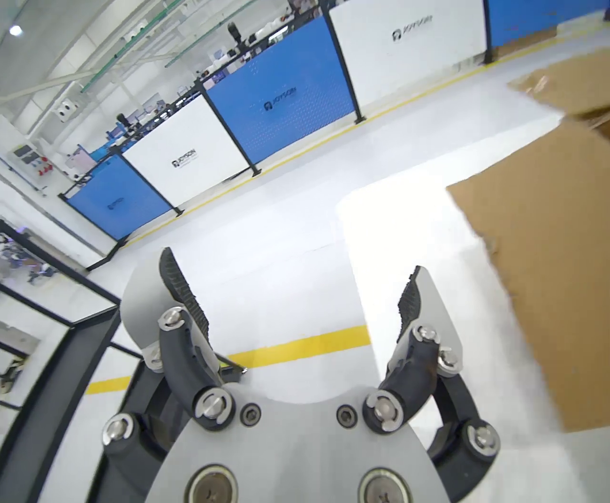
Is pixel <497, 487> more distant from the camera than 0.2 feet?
yes

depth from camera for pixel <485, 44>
around 6.8 feet

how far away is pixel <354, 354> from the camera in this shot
around 3.5 feet

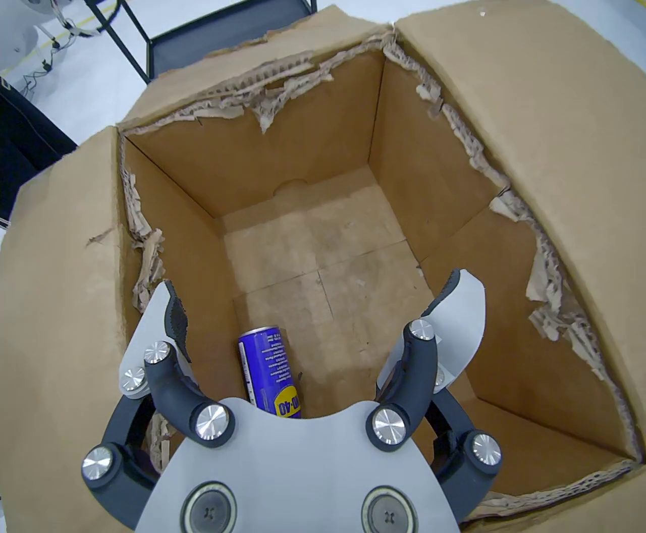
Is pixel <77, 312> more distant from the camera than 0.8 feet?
no

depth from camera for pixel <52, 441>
around 0.4 feet

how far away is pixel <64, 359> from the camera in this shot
around 0.4 feet

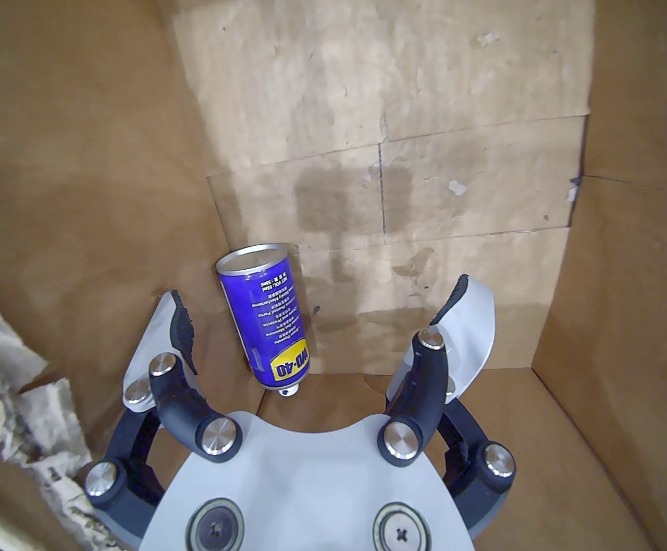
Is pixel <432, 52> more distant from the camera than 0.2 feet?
yes

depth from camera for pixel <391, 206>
around 0.5 feet

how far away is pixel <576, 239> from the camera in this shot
around 0.5 feet

